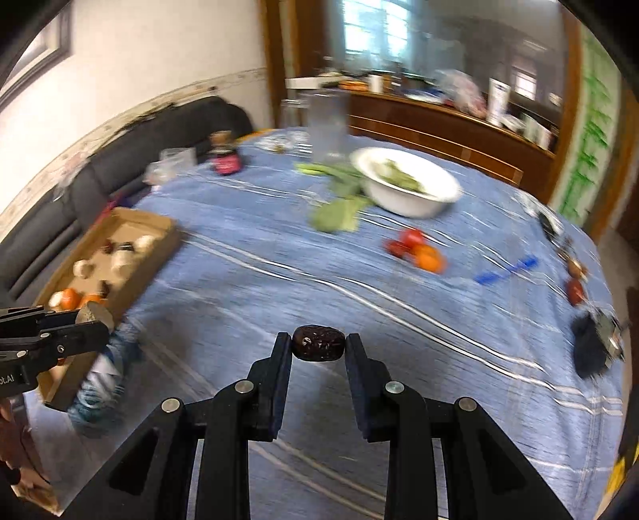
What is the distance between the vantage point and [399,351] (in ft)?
0.643

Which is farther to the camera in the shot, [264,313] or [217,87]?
[217,87]

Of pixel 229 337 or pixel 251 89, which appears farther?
pixel 251 89

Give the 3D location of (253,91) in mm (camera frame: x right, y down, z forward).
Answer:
(-402, -1190, 1218)

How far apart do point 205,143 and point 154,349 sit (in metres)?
1.210

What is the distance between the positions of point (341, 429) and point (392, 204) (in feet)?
0.863

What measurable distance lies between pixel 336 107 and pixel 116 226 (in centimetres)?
44.2

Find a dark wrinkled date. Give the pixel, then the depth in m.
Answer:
[318, 343], 0.114 m

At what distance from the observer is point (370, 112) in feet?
2.576

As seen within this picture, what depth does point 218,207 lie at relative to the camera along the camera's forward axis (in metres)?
0.358

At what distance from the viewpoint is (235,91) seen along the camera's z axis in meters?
1.145

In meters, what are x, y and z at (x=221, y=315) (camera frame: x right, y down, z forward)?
(-0.094, 0.039, 0.229)

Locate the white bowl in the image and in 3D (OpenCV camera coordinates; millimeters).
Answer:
[407, 199], at (111, -93, 275)

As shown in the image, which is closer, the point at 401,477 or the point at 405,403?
the point at 401,477

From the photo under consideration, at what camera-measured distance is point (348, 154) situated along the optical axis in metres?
0.393

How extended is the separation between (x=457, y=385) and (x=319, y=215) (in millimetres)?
256

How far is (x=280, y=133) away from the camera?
574 mm

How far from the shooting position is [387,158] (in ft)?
1.124

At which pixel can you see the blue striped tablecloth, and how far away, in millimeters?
[319, 280], 250 millimeters

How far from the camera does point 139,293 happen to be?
247 millimetres
